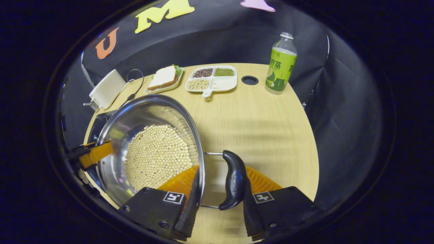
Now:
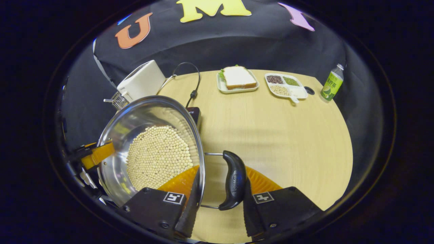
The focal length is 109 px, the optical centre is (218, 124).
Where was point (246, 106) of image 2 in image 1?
hidden
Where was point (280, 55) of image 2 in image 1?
[230, 45]
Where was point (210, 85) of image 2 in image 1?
[146, 88]
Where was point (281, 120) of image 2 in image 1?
hidden
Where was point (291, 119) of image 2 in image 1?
[193, 118]
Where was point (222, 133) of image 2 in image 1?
hidden
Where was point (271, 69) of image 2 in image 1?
[222, 62]
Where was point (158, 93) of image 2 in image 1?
[117, 97]
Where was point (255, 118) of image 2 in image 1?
hidden
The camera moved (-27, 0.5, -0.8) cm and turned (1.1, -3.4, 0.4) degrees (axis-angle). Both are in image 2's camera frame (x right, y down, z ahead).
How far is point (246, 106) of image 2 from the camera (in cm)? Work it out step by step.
In image 1: hidden, so can't triangulate
Depth by eye ≈ 33.4 cm
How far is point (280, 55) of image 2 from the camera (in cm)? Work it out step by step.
In image 1: (230, 45)
Lens distortion: too large to triangulate
Depth by eye ≈ 41.7 cm
